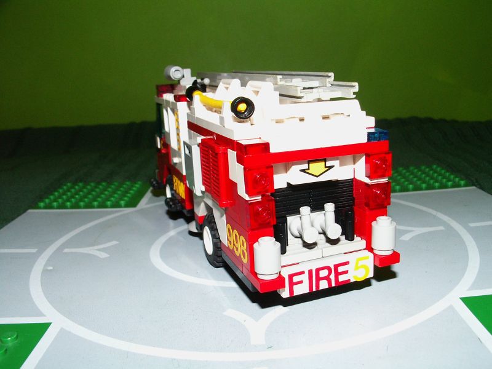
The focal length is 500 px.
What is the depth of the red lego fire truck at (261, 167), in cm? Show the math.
Opposite edges: (152, 181), (390, 181)
Real size ≈ 10.7 cm
Size in pixels = 390 − 152 = 238 px
Depth = focal length × real size / size in pixels = 500 × 10.7 / 238 = 22.5 cm
